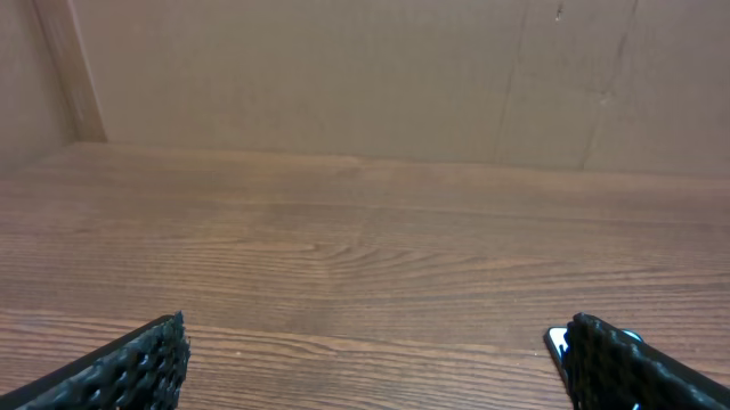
### which is deeper the spot at (x=698, y=312) or the spot at (x=327, y=41)
Reply in plain English.
Between the spot at (x=698, y=312) and the spot at (x=327, y=41), the more distant from the lens is the spot at (x=327, y=41).

### Report the depth value at the spot at (x=335, y=51). Reply in plain English.
The spot at (x=335, y=51) appears at a camera distance of 550 mm.

### What's the as-the-crow-flies distance from the spot at (x=335, y=51) to the spot at (x=680, y=337)? Reply in plain English.
The spot at (x=680, y=337) lies at a distance from the spot at (x=335, y=51) of about 520 mm.

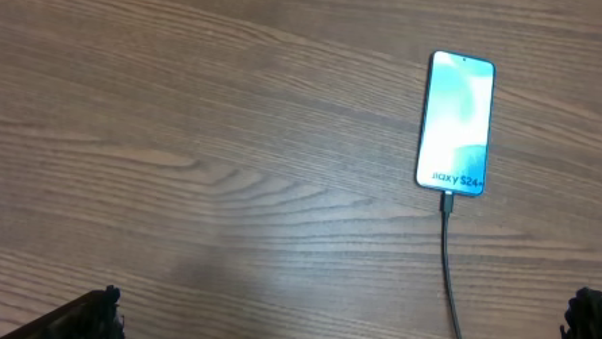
### Report the depth value at the spot at (x=377, y=76). Reply in plain English.
The spot at (x=377, y=76) appears at a camera distance of 480 mm.

### What's the as-the-crow-flies distance from the spot at (x=61, y=108) to the spot at (x=41, y=8)? Reply in plain English.
The spot at (x=41, y=8) lies at a distance from the spot at (x=61, y=108) of about 112 mm.

